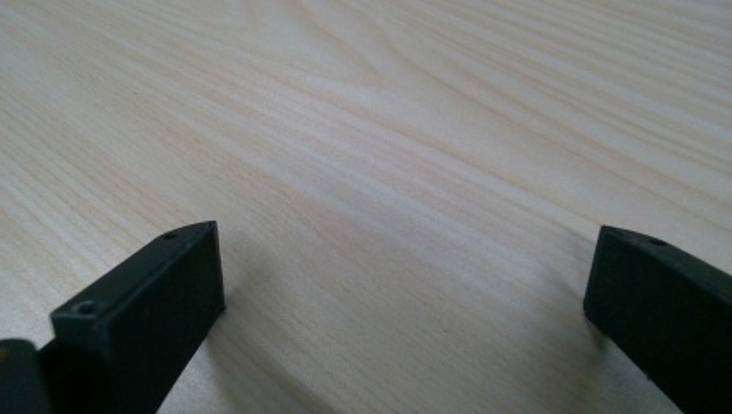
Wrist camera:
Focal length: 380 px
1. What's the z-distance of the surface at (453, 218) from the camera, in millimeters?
It's about 107 mm away.
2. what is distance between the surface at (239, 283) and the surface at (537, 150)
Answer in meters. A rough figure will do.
My estimate is 0.10 m.
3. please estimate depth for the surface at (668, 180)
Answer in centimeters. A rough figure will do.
I'd say 11 cm.
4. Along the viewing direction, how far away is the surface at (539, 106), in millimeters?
I'd say 126 mm.
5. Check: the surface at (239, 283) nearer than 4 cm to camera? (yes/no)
No
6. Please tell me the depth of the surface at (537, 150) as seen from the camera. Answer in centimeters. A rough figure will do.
Somewhere near 12 cm.
